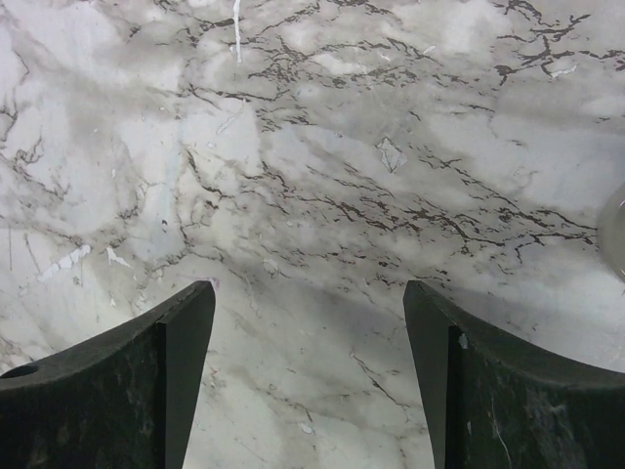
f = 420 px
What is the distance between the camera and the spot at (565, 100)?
About 12 cm
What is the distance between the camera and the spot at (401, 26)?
About 14 cm
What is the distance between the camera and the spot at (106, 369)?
About 8 cm
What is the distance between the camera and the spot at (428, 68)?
About 13 cm
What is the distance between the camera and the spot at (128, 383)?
About 9 cm
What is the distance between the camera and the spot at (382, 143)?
About 15 cm
